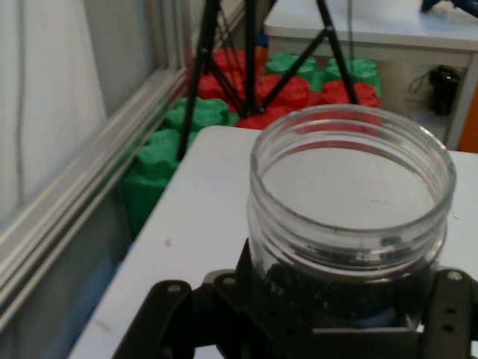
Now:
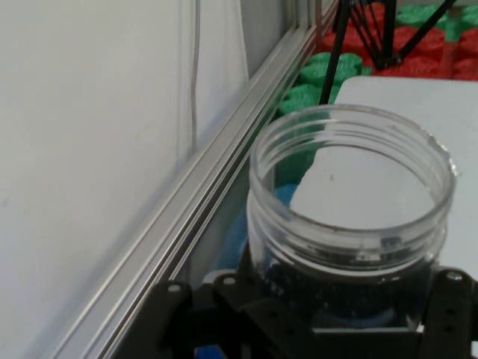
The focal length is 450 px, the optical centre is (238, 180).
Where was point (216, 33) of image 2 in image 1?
[59, 71]
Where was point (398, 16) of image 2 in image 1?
[267, 64]
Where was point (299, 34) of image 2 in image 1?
[168, 74]
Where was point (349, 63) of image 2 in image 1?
[216, 109]
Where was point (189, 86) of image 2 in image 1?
[17, 130]
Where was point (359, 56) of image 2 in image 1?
[226, 102]
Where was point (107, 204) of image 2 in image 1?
out of view
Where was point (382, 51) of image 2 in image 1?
[245, 99]
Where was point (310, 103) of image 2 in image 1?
[170, 150]
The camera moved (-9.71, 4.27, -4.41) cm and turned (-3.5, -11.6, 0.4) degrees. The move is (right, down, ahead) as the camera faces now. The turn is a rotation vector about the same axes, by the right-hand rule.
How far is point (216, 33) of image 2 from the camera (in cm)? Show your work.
Same point in image 1: (59, 71)
Lens distortion: small
Without the rotation = (59, 71) rotated by (3.5, 11.6, -0.4) degrees = (155, 49)
Shift in x = 155 − 216 = -61 px
Pixels from centre = 155 − 238 = -83 px
Depth = (focal length × move right − pixels from centre × move ahead) ÷ shift = (450 × (-9.71) − (-83) × (-4.41)) ÷ (-61) = (-4369.5 − 366.03) ÷ (-61) = -4735.53 ÷ (-61) = 77.6 cm
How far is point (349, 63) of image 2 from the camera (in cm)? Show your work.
Same point in image 1: (216, 109)
Lens distortion: small
Without the rotation = (216, 109) rotated by (3.5, 11.6, -0.4) degrees = (307, 79)
Shift in x = 307 − 349 = -42 px
Pixels from centre = 307 − 238 = 69 px
Depth = (focal length × move right − pixels from centre × move ahead) ÷ shift = (450 × (-9.71) − 69 × (-4.41)) ÷ (-42) = (-4369.5 − (-304.29)) ÷ (-42) = -4065.21 ÷ (-42) = 96.8 cm
